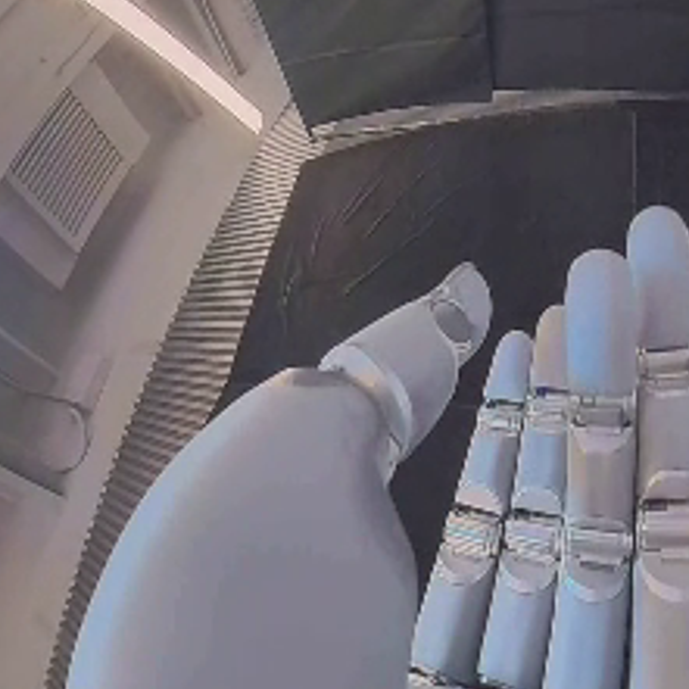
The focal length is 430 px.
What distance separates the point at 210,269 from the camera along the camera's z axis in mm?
1539

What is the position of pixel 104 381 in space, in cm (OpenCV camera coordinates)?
(-91.0, 8.4, 147.3)

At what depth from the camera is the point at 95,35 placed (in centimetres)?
142.5

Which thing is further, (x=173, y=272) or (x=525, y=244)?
(x=173, y=272)

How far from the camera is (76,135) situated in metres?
1.655

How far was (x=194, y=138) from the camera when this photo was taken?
2202 millimetres

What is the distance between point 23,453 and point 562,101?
2.110m

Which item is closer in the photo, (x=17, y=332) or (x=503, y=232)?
(x=503, y=232)

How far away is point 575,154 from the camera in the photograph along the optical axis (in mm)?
941

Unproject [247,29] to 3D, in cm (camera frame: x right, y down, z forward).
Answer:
(-65.5, -166.7, 254.4)

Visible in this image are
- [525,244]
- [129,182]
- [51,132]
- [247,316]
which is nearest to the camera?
[525,244]

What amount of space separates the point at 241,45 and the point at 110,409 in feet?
7.100

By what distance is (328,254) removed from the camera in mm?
1210

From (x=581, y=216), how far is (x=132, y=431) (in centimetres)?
139.7

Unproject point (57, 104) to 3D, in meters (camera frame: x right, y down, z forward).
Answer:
(-1.236, -0.867, 1.545)

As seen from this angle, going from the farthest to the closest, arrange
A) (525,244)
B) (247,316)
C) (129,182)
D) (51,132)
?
1. (129,182)
2. (51,132)
3. (247,316)
4. (525,244)

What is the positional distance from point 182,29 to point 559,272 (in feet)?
8.275

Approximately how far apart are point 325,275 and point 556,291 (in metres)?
0.613

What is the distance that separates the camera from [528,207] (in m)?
0.932

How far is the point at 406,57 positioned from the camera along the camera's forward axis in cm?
120.7

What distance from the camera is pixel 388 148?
1335 millimetres

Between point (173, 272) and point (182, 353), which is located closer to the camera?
point (182, 353)

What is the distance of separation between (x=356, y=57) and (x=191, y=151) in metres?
1.208
